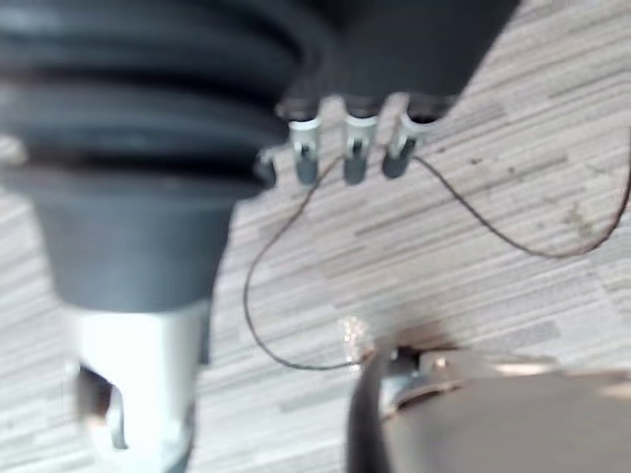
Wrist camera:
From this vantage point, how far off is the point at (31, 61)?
8.3 cm
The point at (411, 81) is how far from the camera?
6.9 cm
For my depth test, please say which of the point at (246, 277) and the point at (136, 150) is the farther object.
the point at (246, 277)
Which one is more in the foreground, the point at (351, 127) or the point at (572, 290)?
the point at (351, 127)
